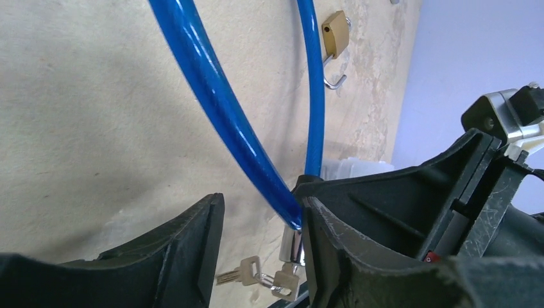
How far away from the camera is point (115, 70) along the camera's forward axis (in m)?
0.12

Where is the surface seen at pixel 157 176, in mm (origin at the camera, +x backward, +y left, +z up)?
(-152, 66, -11)

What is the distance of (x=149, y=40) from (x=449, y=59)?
25.99 inches

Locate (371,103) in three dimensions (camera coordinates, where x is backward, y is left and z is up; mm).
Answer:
(-435, -151, 83)

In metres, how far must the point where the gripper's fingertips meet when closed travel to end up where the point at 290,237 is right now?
0.04

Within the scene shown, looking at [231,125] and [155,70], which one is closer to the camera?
[231,125]

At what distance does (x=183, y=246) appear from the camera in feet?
0.28

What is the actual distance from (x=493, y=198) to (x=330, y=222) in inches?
4.28

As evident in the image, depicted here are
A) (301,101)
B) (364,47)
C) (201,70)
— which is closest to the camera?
(201,70)

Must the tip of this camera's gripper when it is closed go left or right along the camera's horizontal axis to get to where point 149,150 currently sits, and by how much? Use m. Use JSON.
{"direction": "left", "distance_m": 0.059}

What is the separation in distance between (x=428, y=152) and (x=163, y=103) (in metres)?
0.61

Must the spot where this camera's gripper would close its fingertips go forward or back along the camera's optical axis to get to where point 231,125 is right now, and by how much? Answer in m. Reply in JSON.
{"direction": "back", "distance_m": 0.052}

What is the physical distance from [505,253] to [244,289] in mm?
191

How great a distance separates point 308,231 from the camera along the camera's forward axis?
117 millimetres

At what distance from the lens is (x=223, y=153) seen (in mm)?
191

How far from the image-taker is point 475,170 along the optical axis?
0.514 feet

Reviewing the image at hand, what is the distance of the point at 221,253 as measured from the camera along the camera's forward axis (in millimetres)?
207

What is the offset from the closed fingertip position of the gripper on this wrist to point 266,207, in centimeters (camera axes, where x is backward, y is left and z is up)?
(-9.8, 0.1, -2.1)

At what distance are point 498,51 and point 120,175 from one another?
70.8 cm

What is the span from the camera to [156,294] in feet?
0.21

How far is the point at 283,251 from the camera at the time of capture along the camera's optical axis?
0.588 ft

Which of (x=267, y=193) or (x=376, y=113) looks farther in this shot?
(x=376, y=113)

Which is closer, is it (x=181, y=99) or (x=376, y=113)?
(x=181, y=99)

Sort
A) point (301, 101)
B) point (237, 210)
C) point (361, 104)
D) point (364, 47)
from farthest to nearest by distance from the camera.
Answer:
point (361, 104), point (364, 47), point (301, 101), point (237, 210)

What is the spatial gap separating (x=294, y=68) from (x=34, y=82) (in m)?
0.18

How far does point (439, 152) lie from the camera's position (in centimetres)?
60.0

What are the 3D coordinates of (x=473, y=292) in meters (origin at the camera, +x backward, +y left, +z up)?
(-0.031, -0.022, -0.015)
